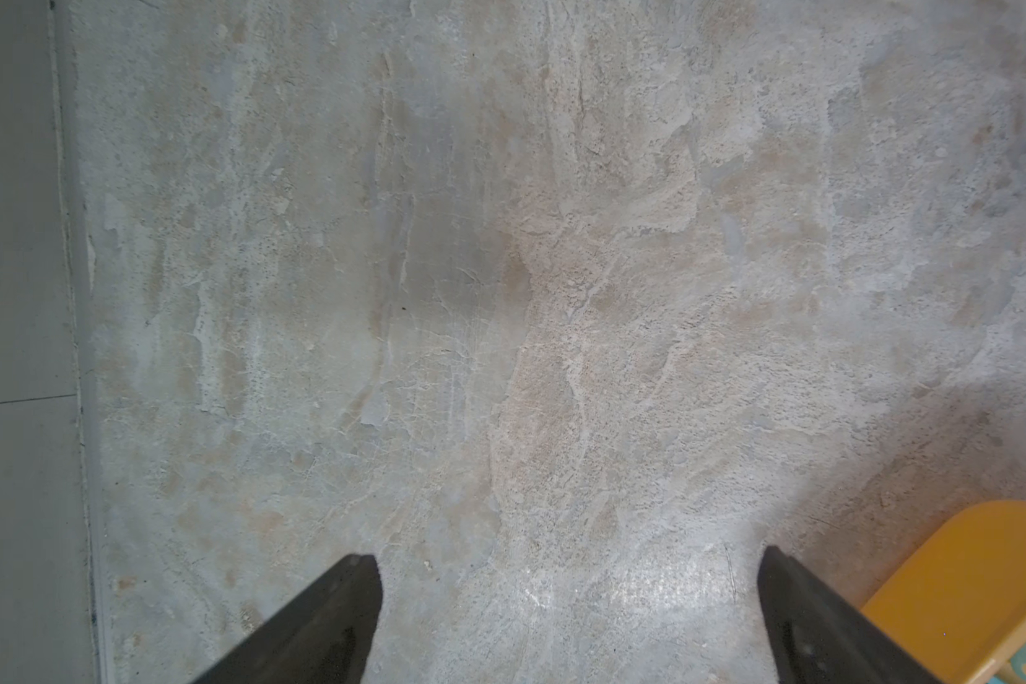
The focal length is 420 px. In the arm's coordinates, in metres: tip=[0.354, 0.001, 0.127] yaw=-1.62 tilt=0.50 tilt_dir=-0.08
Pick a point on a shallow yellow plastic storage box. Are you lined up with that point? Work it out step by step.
Shallow yellow plastic storage box: at (978, 590)
Going straight down, the gripper lands at: (570, 444)
Gap right in the image ≈ 0.157 m
Gap up in the image ≈ -0.044 m
Image right, in the arm's axes = (cos(yaw), sin(yaw)) = (cos(-1.62), sin(-1.62)) = (-0.049, -0.999)
Image up, in the arm's axes = (-sin(yaw), cos(yaw)) = (0.999, -0.049)
Move = gap right · image right + gap up · image up = 0.157 · (-0.049, -0.999) + (-0.044) · (0.999, -0.049) = (-0.052, -0.155) m
New position = tip + move = (0.354, 0.001) + (-0.052, -0.155) = (0.302, -0.154) m
Length of the move = √((-0.052)² + (-0.155)²) = 0.163 m
Lined up (within 0.02 m)? 0.163 ≥ 0.02, so no
